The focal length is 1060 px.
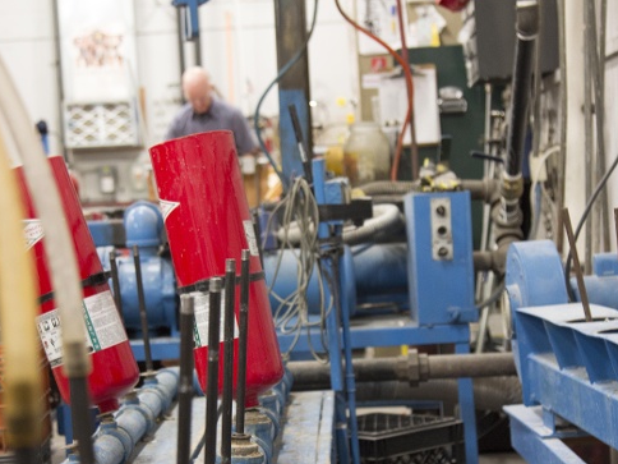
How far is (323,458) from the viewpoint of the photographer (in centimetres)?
250

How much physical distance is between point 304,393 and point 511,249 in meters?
0.82

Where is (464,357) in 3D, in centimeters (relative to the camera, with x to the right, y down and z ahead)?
(56, 45, 382)

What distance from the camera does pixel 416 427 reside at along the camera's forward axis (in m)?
3.67

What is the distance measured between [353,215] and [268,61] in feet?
21.5

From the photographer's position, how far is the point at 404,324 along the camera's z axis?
4.33m

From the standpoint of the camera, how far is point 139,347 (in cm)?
419

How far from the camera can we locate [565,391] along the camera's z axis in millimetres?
2568

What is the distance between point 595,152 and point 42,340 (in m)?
2.75

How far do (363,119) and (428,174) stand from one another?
3440 mm

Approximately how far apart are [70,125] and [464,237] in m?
6.09

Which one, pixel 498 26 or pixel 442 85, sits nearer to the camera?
pixel 498 26

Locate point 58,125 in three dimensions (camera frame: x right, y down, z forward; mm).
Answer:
(-2316, -978, 9789)

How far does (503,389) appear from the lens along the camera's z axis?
4379 millimetres

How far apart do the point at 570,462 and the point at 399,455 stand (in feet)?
3.68

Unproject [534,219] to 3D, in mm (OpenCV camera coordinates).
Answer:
(1065, -60, 5042)

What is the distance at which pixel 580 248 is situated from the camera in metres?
4.33

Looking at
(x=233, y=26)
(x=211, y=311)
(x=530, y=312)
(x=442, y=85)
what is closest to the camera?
(x=211, y=311)

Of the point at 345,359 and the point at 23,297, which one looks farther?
the point at 345,359

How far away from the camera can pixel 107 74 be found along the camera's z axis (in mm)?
9654

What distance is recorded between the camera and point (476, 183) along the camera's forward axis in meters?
5.17

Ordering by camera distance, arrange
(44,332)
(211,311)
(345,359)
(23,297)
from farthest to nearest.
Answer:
(345,359) → (44,332) → (211,311) → (23,297)
